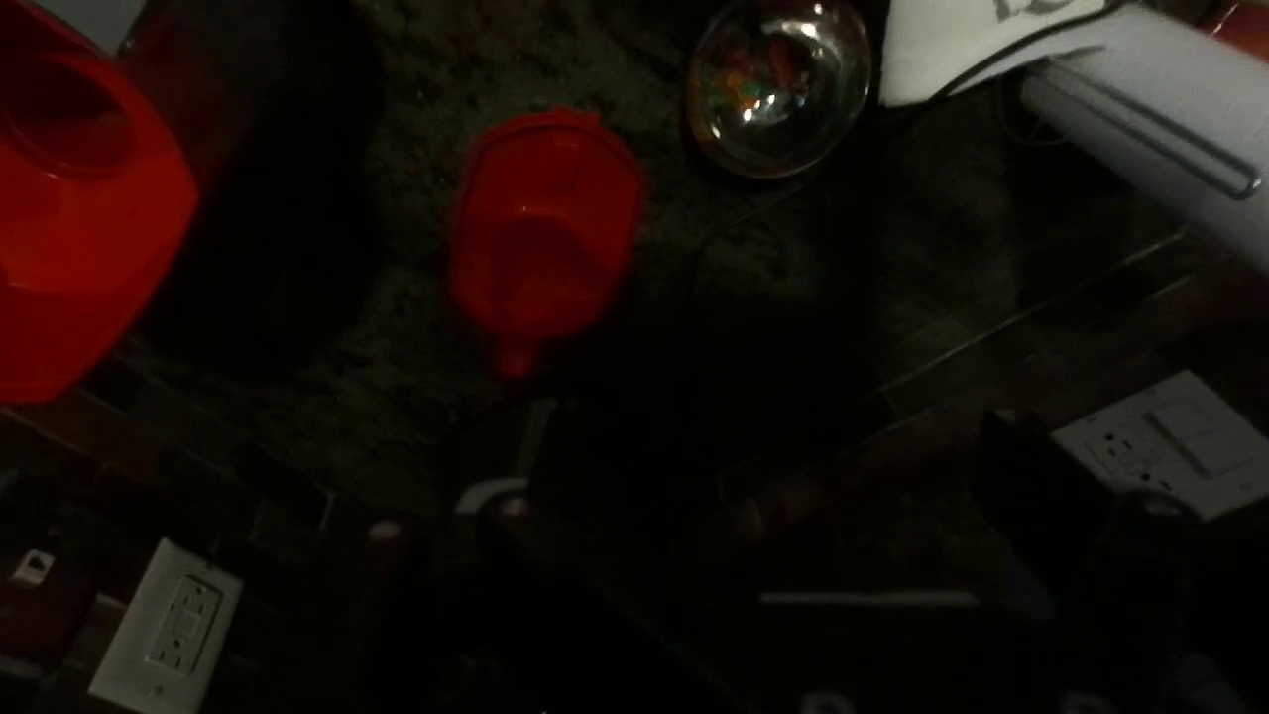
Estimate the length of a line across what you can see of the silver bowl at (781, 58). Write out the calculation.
Real size ≈ 12.8 cm
Edges: (687, 89), (868, 89)
Size in pixels = 868 - 687 = 181 px
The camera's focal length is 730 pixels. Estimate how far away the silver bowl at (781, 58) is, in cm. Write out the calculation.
Depth = focal length * real size / size in pixels = 730 * 12.8 / 181 = 51.6 cm
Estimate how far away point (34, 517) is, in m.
0.478
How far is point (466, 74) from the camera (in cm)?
49.8
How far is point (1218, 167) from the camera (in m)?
0.373
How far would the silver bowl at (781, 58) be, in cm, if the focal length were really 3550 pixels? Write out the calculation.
Depth = focal length * real size / size in pixels = 3550 * 12.8 / 181 = 251.0 cm
